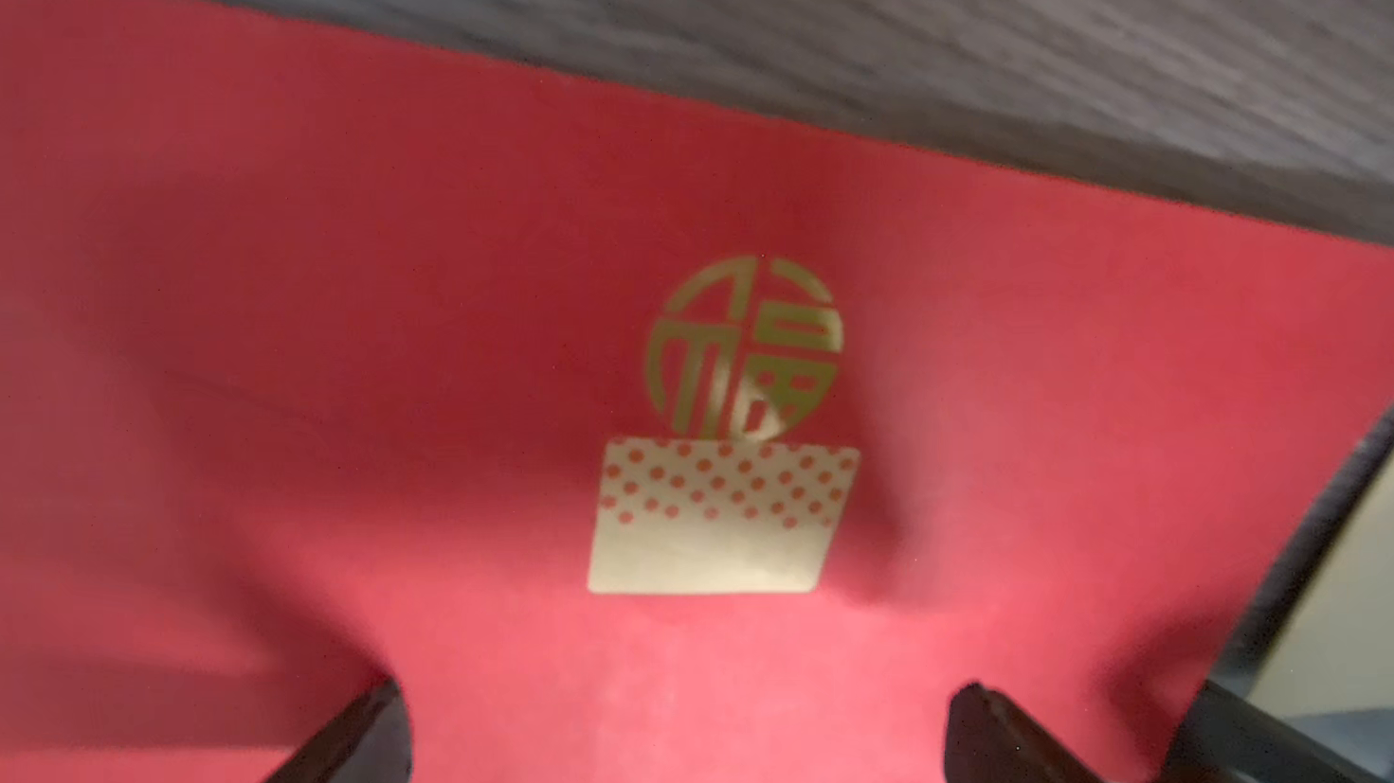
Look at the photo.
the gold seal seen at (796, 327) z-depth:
7.8 centimetres
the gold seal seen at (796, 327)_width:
2.5 centimetres
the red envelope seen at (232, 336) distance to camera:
6.6 centimetres
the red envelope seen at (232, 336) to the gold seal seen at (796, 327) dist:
6.3 centimetres
